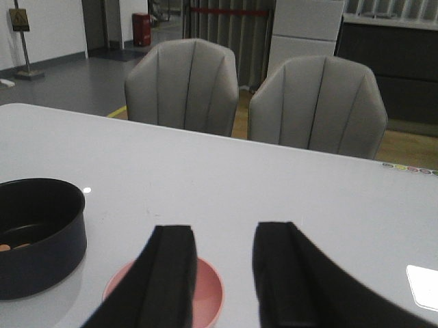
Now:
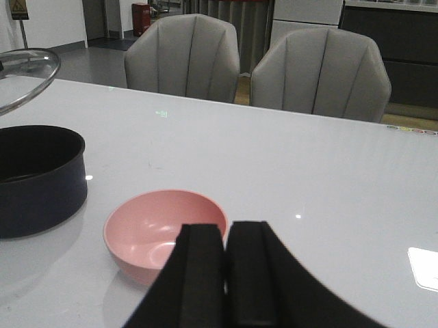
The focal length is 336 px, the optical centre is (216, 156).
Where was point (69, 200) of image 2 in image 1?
[68, 260]
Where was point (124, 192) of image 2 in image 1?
[122, 244]
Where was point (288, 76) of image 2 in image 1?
[286, 103]
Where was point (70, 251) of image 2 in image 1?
[69, 315]
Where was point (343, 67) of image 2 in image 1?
[340, 96]
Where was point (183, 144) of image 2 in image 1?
[181, 186]
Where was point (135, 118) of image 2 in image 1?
[134, 155]
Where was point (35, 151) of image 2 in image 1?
[36, 202]
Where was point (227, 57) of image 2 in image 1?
[226, 84]
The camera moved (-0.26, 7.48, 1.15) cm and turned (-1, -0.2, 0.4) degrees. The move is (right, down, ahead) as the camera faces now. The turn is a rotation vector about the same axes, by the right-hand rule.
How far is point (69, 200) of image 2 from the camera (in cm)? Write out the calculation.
Same point in image 1: (68, 260)
Lens distortion: small
Without the rotation = (68, 260) rotated by (1, 0.2, -0.4) degrees = (71, 254)
Disparity in y = 254 - 200 = 54 px
Pixels from centre = 254 - 156 = 98 px
Depth = (focal length * move down - pixels from centre * move ahead) / disparity = (336 * 7.48 - 98 * 1.15) / 54 = (2513.28 - 112.7) / 54 = 2400.58 / 54 = 44.5 cm
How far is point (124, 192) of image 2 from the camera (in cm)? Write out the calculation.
Same point in image 1: (122, 244)
Lens distortion: small
Without the rotation = (122, 244) rotated by (1, 0.2, -0.4) degrees = (124, 238)
Disparity in y = 238 - 192 = 46 px
Pixels from centre = 238 - 156 = 82 px
Depth = (focal length * move down - pixels from centre * move ahead) / disparity = (336 * 7.48 - 82 * 1.15) / 46 = (2513.28 - 94.3) / 46 = 2418.98 / 46 = 52.6 cm
